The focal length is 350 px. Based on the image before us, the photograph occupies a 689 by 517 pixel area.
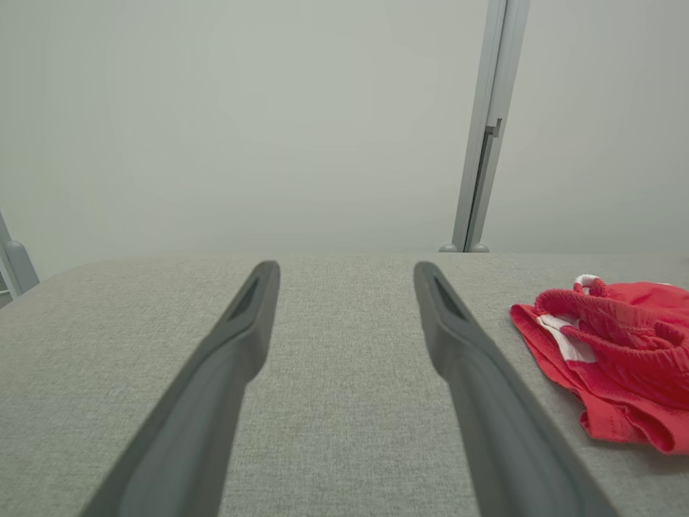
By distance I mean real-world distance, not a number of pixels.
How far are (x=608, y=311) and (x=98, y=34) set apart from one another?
81.9 centimetres

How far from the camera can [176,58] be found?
0.605 m

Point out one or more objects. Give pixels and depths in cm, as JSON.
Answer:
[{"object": "garment", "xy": [658, 367], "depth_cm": 20.2}]

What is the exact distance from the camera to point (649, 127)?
2.100ft

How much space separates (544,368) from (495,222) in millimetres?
545

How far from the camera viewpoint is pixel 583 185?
701mm

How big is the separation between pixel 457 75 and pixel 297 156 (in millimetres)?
328

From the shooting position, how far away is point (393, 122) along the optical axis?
0.648m

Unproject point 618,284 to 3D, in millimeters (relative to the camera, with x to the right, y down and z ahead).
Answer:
(244, 24, 302)

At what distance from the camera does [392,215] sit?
73.7 centimetres

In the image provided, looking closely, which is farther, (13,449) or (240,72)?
(240,72)

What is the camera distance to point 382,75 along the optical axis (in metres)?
0.610

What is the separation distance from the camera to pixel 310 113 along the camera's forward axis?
0.644 m

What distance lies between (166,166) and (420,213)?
520 mm

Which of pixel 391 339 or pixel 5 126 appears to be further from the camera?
pixel 5 126

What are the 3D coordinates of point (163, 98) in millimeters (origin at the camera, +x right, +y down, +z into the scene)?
(-330, -292, 636)

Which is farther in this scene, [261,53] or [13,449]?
[261,53]

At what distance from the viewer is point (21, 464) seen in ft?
0.685
